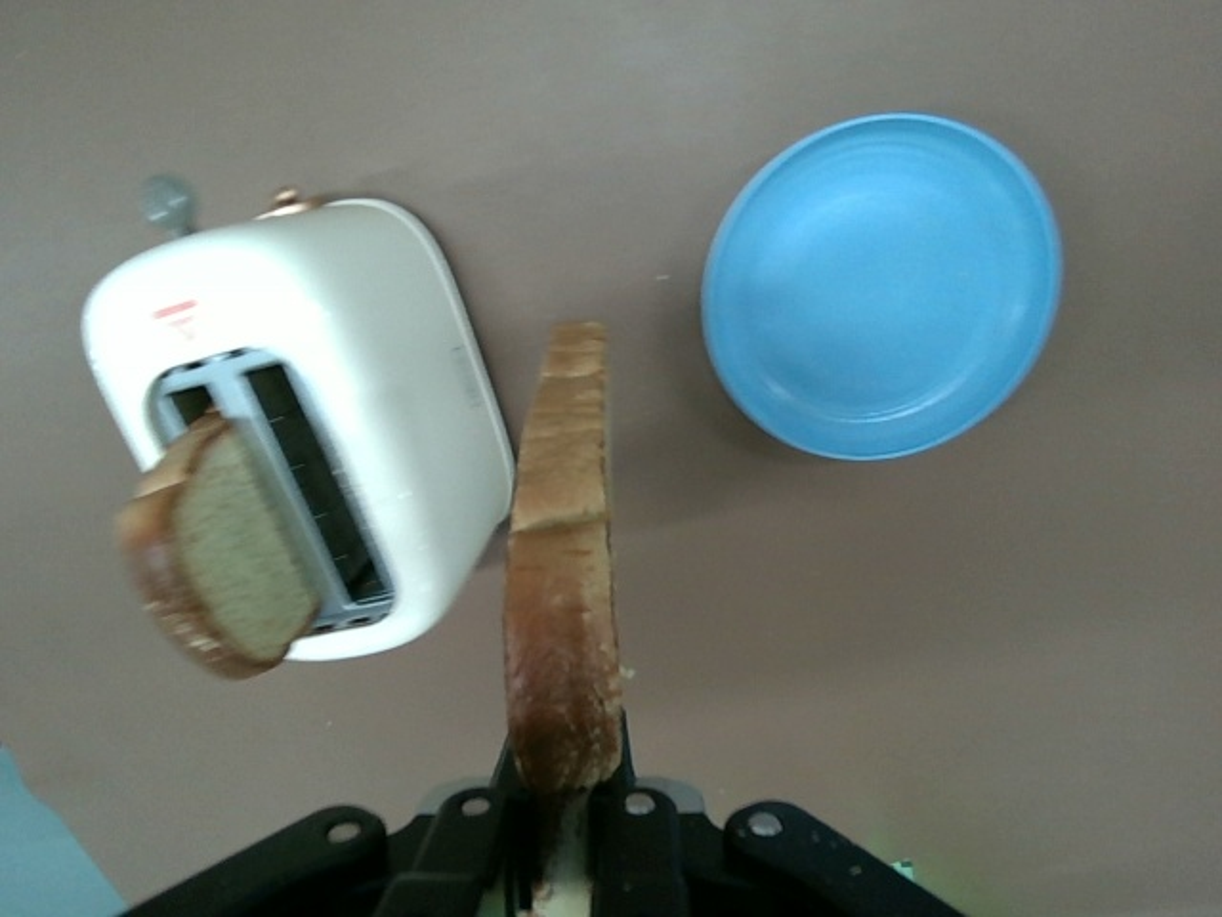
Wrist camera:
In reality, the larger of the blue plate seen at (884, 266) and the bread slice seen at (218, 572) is the blue plate.
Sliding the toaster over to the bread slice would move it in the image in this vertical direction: down.
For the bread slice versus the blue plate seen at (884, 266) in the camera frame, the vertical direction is down.
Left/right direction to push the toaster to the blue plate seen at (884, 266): right.
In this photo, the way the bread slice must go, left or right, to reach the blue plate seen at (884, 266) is right.
